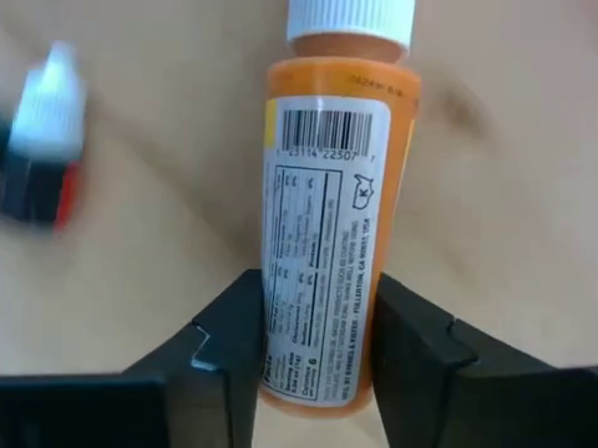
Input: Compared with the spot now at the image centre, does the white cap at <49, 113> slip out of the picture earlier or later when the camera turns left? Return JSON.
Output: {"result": "later"}
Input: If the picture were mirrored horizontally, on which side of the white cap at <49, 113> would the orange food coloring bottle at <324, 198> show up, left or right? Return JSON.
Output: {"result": "left"}
